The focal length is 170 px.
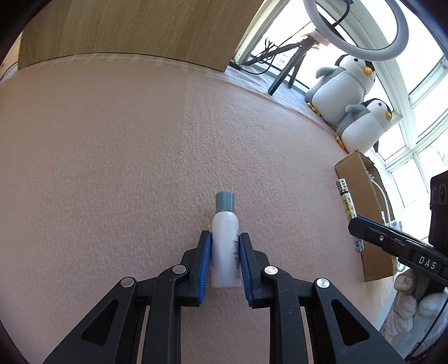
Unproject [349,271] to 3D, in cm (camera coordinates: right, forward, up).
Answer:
(19.6, 19.7, -12.6)

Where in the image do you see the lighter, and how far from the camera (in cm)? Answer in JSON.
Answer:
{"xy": [346, 200], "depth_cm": 15.0}

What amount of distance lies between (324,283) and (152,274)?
0.351 feet

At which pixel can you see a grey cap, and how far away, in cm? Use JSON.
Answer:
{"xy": [225, 202], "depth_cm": 12.8}

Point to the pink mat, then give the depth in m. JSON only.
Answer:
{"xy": [111, 168], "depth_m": 0.123}

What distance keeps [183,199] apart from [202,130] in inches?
3.52

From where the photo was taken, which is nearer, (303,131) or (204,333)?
(204,333)

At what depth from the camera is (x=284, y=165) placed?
223 mm

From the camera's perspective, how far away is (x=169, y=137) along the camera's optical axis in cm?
16.2

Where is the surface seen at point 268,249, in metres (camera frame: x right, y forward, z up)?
(0.042, 0.154, -0.055)

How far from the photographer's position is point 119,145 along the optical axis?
0.134 metres

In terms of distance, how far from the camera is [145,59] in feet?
0.711

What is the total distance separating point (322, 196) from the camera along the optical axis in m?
0.238

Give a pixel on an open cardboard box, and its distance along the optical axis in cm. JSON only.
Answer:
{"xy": [361, 182], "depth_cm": 24.9}

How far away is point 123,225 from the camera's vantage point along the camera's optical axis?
4.30 inches

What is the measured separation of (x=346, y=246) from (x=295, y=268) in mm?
134

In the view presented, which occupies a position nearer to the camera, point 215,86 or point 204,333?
point 204,333

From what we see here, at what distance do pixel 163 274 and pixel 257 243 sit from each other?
0.331 ft

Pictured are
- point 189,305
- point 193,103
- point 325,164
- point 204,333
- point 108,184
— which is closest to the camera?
point 189,305

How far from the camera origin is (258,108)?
268 millimetres

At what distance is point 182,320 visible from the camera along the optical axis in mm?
95
